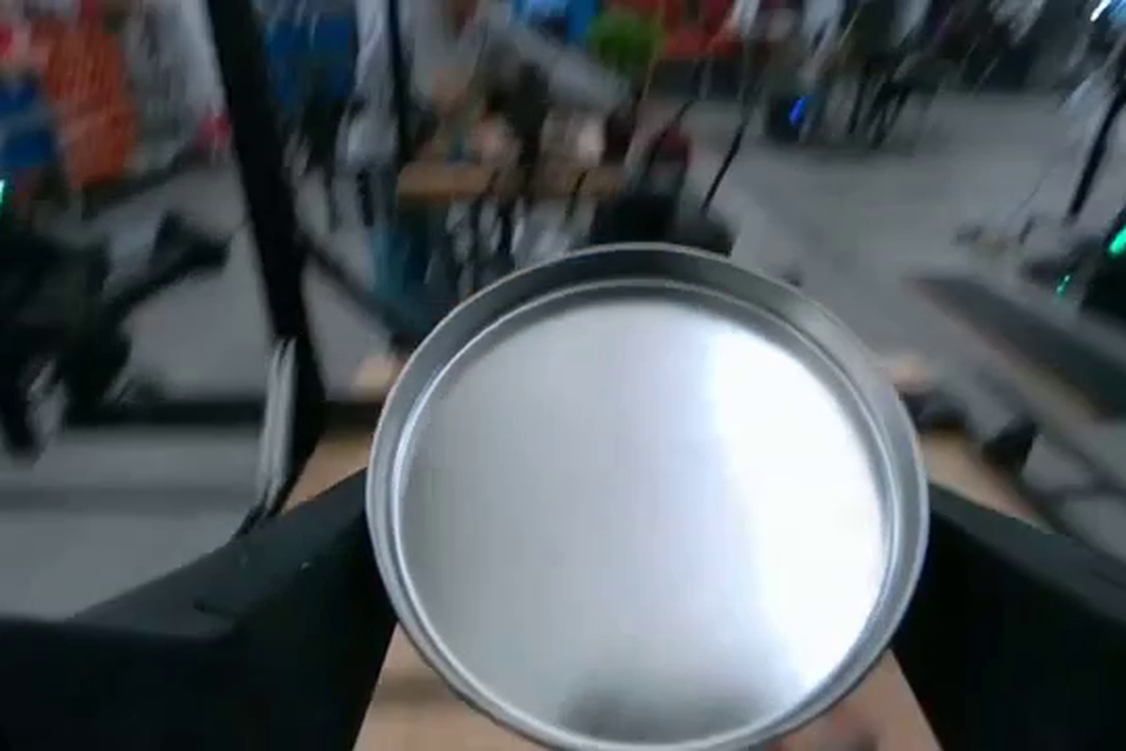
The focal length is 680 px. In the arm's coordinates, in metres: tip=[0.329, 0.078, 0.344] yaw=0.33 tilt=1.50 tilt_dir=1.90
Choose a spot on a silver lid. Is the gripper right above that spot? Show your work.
Silver lid: at (645, 499)
Going straight down, the gripper lands at: (631, 486)
Offset right in the picture: about 0.000 m
Offset up in the picture: about -0.018 m
Picture right, in the arm's axes = (cos(yaw), sin(yaw)) = (cos(0.33), sin(0.33)) = (0.946, 0.324)
Picture up, in the arm's axes = (-sin(yaw), cos(yaw)) = (-0.324, 0.946)
Move = offset right * picture right + offset up * picture up = 0.000 * (0.946, 0.324) + (-0.018) * (-0.324, 0.946) = (0.006, -0.017) m
Target = tip + move = (0.329, 0.078) + (0.006, -0.017) = (0.335, 0.061) m
Length of the move = sqrt(0.006^2 + (-0.017)^2) = 0.018 m
Lined up (within 0.02 m)? 0.018 < 0.02, so yes
